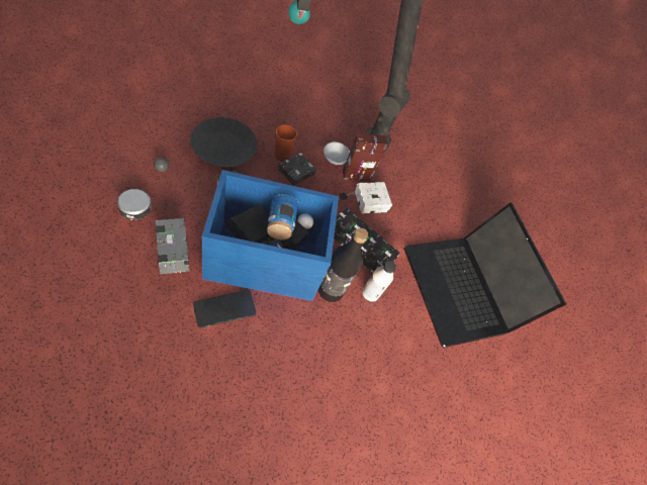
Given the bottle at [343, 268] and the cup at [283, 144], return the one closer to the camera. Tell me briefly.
The bottle is in front.
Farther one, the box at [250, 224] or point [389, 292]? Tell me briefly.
My answer is point [389, 292].
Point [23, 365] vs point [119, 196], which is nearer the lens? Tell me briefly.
Point [23, 365], I think.
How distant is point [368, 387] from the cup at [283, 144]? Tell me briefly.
About 2.5 feet, straight-line.
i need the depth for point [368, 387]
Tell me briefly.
About 3.8 feet.
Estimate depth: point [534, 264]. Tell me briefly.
That's 4.1 feet.
